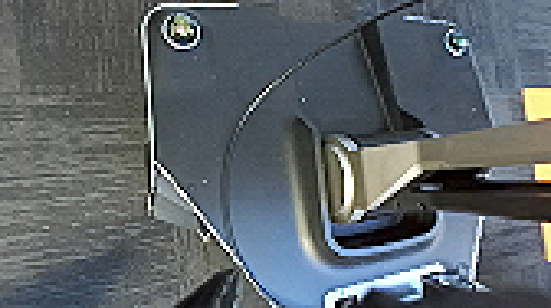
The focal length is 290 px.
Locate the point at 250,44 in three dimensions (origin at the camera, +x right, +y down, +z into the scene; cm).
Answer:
(-3.3, -19.0, 47.1)

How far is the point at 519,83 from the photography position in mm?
1045

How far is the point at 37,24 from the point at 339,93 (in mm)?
644

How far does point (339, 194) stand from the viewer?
1.303 feet

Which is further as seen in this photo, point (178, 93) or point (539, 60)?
point (539, 60)

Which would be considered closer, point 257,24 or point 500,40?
point 257,24

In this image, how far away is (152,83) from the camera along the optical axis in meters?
0.409

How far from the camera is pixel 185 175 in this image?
1.302 feet

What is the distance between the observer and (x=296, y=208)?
0.429 m

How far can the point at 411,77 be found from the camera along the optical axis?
0.562m

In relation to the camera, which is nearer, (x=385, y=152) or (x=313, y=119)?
(x=385, y=152)

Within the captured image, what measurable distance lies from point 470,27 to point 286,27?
0.849 metres

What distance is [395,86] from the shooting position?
0.545 meters

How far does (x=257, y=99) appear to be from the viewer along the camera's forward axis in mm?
426

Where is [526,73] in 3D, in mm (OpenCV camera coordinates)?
(923, -322, 1058)

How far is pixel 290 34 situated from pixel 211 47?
0.149 meters

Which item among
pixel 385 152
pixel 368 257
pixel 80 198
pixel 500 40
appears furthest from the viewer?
pixel 500 40

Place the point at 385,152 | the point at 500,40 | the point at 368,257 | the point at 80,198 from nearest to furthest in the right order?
the point at 385,152, the point at 368,257, the point at 80,198, the point at 500,40

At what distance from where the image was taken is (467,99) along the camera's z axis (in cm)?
59.4

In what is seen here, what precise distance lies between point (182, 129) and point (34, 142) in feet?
1.364

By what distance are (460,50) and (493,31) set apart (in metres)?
0.620

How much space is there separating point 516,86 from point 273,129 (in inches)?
42.20

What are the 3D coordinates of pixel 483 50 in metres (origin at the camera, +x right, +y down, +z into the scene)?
(0.730, -0.385, 1.006)
